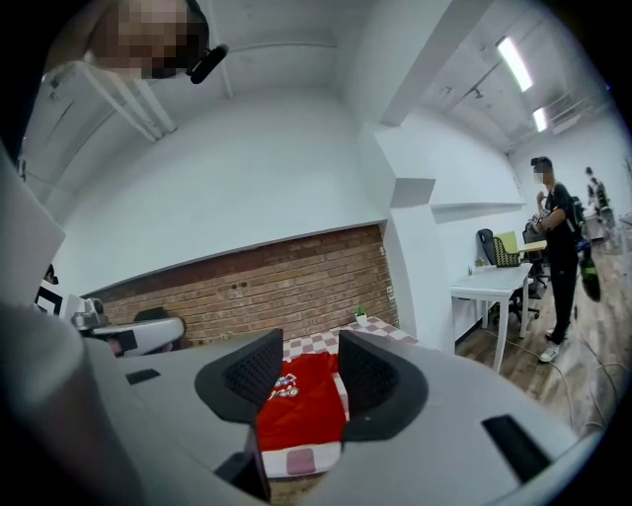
What is the depth value of point 375,279? [millimeters] Reply in plain English.
Around 1074 millimetres.
Estimate the camera's range to point 325,248. [millimeters] Reply in plain English.
I'd say 1053 millimetres.
If I drew a straight line from point 375,279 to point 196,318, how long would it be? [millimeters] Reply in plain English.
Best guess: 1380 millimetres.
I need the depth offset of point 315,330 relative to point 254,362, please. [millimeters] Reply in plain English.
Close to 913 millimetres.
Need depth of point 196,318 from the camera. [millimeters] Reply in plain English.
Roughly 888 millimetres.
Would point 229,285 be more than 560 millimetres from the camera in this shot?
yes
Determine the distance from point 254,362 to point 382,310. [millimeters] Reply in plain English.
Around 1193 millimetres.
From this vantage point, how far off is point 382,310? [millimeters] Reply in plain English.
1055 millimetres.
